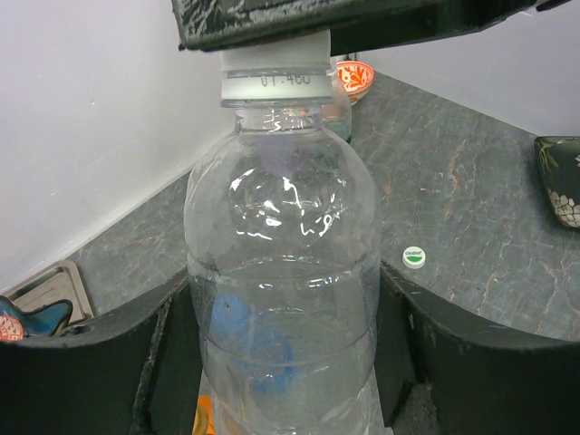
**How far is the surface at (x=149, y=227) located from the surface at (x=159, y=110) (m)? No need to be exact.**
approx 0.22 meters

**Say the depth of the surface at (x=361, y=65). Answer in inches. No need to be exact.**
Depth: 30 inches.

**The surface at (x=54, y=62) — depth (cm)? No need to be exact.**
Close to 50 centimeters.

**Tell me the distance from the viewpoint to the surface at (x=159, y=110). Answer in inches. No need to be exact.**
Close to 26 inches.

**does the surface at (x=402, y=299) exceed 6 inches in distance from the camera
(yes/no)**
No.

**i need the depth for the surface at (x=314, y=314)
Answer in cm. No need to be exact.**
About 9 centimeters.

